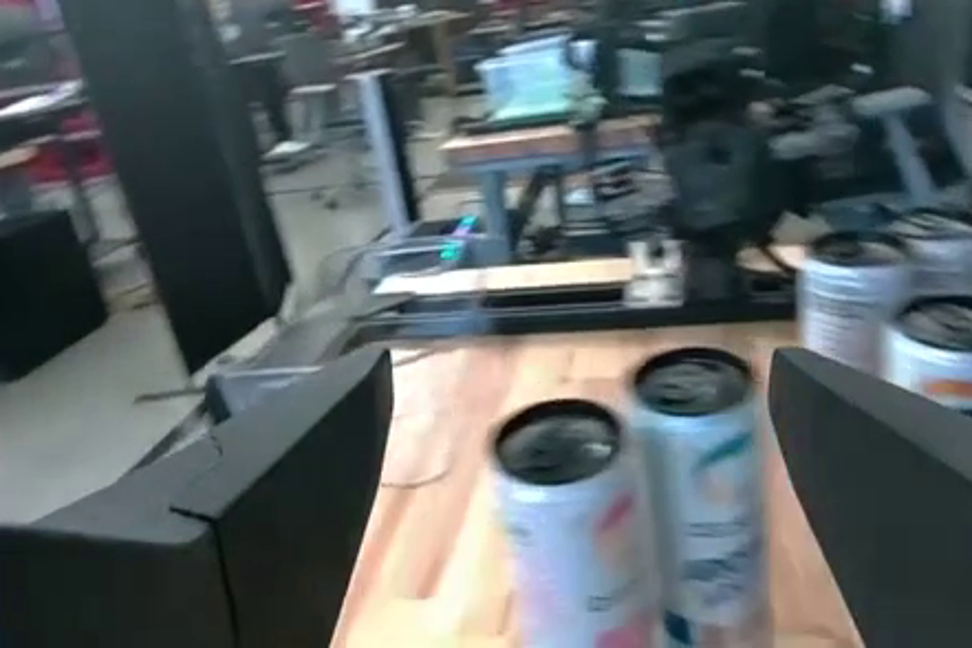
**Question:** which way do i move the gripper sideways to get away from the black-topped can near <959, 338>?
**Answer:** Left.

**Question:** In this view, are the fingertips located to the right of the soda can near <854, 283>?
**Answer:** No.

